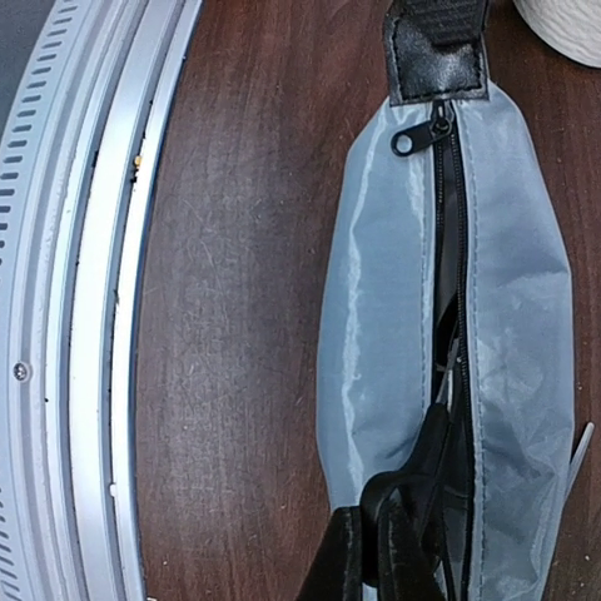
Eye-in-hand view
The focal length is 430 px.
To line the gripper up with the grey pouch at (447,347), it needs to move 2.5 cm to the right.
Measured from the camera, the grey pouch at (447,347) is 13.1 cm away.
